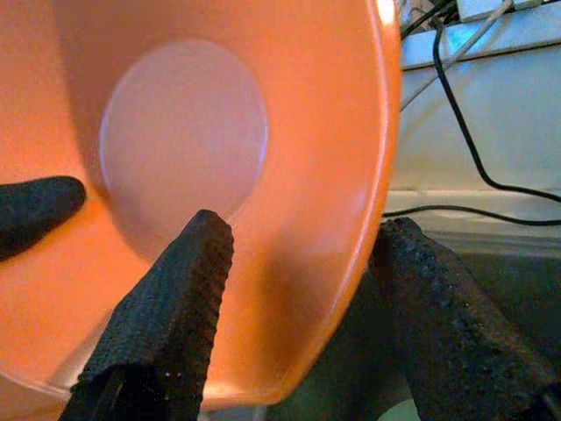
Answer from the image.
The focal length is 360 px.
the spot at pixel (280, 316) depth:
10.9 cm
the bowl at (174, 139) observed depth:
16.4 cm
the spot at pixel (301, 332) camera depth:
9.6 cm
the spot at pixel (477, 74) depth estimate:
41.9 cm
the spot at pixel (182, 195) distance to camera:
16.4 cm
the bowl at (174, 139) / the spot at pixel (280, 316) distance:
9.8 cm
